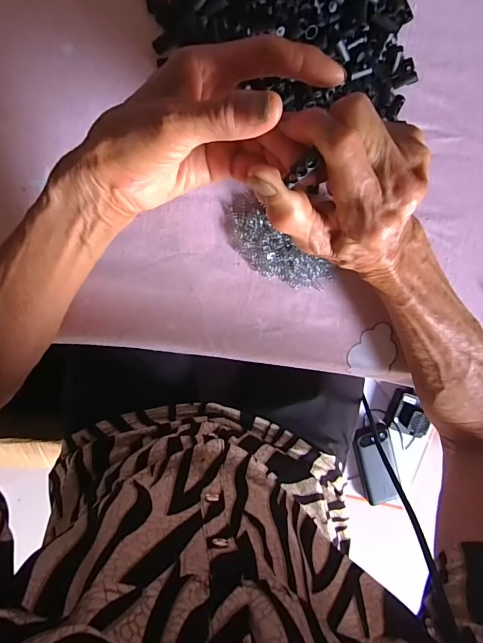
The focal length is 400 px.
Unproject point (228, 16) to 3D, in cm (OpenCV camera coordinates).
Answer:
(-0.9, -22.1, 29.1)

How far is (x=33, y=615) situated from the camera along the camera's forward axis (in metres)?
0.229

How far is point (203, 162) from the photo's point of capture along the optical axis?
0.821 feet

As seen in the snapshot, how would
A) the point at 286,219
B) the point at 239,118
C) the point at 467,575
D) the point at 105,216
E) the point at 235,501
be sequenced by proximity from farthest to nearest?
the point at 235,501, the point at 467,575, the point at 105,216, the point at 286,219, the point at 239,118

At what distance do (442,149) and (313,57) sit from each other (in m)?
0.181

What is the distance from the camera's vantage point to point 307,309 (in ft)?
1.134

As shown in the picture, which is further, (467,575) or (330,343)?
(330,343)

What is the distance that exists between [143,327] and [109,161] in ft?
0.487

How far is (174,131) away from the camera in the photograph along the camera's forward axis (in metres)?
0.197

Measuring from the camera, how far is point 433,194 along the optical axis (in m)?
0.345

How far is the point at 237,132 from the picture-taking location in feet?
0.631

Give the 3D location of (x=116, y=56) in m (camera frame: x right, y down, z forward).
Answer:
(-0.094, -0.199, 0.302)

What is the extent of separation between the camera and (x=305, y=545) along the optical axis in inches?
13.95

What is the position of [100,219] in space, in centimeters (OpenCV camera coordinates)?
(-8.7, -6.3, 24.9)

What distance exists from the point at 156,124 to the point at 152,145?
10 millimetres

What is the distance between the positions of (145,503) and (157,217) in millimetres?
239

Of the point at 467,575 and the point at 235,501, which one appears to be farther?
the point at 235,501

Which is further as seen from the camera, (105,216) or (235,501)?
(235,501)

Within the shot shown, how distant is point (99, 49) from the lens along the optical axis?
30.2 centimetres

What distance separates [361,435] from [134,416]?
0.483 m

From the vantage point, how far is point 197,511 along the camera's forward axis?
1.152 ft

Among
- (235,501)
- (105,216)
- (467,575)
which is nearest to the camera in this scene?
(105,216)

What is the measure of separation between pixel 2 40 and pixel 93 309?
0.206 metres
